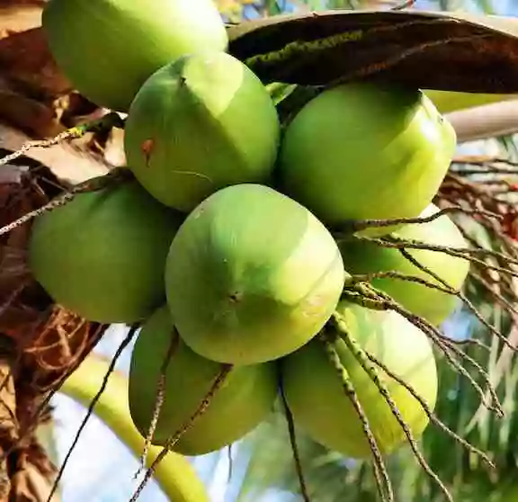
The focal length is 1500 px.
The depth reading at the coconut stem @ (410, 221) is 1.58 metres.
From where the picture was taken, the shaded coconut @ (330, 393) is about 1.59 metres away.
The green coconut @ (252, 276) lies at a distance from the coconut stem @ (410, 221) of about 0.20 metres.
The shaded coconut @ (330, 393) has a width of 0.17 metres.
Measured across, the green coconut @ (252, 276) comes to 0.18 metres.
